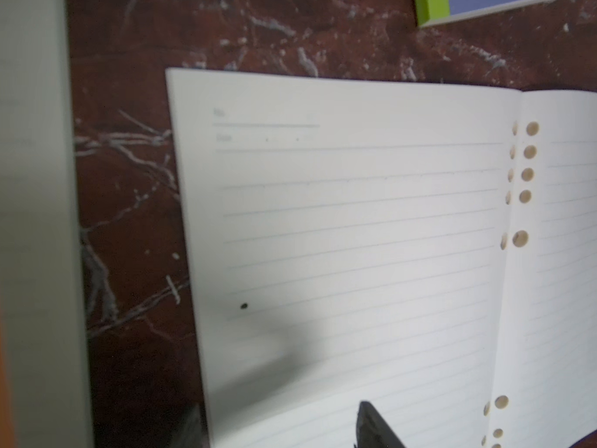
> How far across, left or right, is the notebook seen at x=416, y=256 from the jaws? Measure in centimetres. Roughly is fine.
Roughly 6 cm to the right for the notebook seen at x=416, y=256.
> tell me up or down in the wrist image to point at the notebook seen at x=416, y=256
Nudge it up.
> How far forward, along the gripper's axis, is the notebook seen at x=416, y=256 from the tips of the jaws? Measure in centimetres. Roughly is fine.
Around 5 cm forward.
